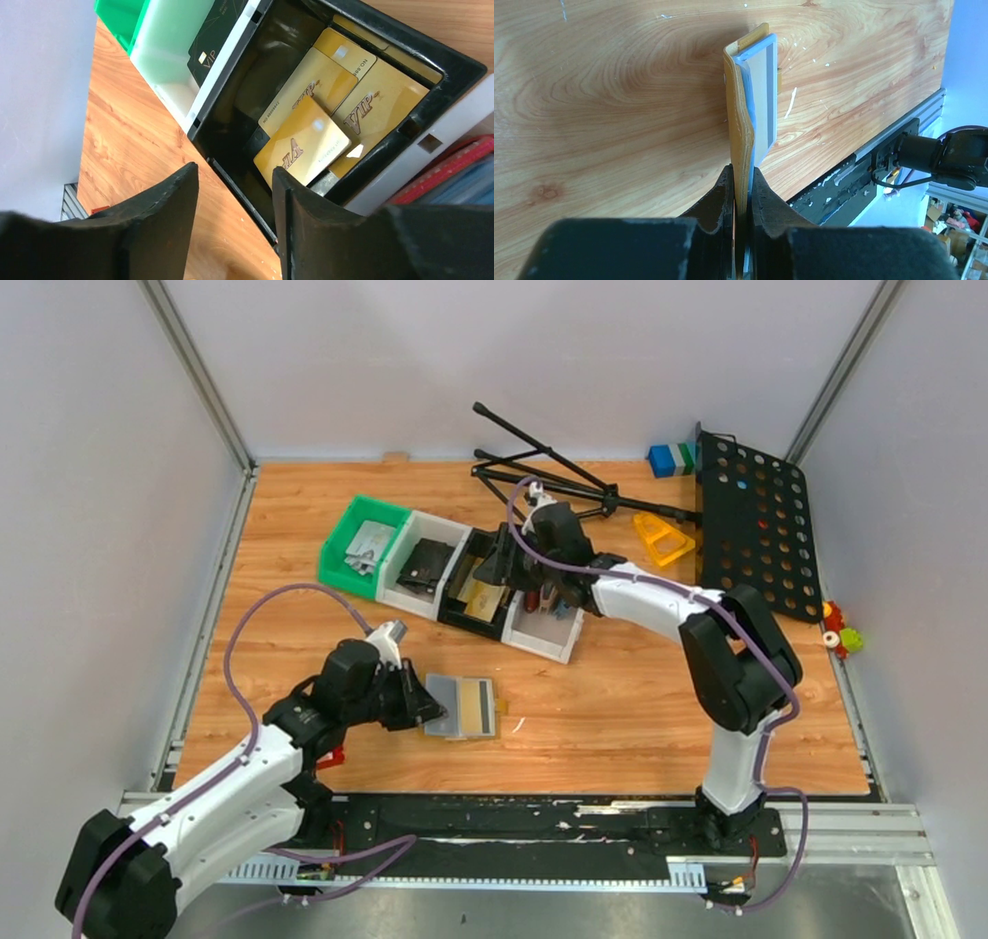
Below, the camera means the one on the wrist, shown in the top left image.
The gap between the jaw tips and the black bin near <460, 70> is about 115 mm.
